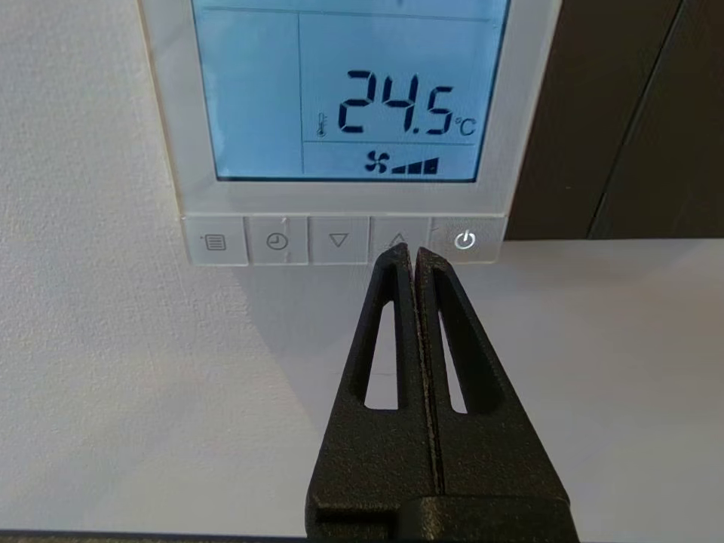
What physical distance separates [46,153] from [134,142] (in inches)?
0.88

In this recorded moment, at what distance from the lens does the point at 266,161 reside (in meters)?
0.115

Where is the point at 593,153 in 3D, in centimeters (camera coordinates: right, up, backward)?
(6.2, 3.2, -13.0)

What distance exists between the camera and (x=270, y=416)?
0.622 ft

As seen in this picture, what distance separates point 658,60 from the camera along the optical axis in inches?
4.61

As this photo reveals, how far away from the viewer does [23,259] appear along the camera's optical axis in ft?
0.464

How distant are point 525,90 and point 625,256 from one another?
0.081 meters

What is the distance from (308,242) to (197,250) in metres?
0.028

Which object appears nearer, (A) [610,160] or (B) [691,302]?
(A) [610,160]

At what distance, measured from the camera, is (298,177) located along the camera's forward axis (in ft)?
0.389

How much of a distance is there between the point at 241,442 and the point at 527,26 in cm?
17.4

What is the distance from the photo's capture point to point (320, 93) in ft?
0.354

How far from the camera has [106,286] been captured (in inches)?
5.88

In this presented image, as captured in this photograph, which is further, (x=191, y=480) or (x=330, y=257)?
(x=191, y=480)

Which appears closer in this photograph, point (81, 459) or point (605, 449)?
point (81, 459)

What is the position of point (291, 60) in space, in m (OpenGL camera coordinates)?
(-0.015, 0.044, -0.104)

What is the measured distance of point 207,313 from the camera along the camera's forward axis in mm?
159

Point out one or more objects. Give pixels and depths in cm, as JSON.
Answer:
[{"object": "dark switch plate", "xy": [651, 113], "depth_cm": 12.5}, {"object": "control panel", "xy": [349, 97], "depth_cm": 10.9}, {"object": "buttons", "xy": [338, 240], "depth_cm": 12.8}]
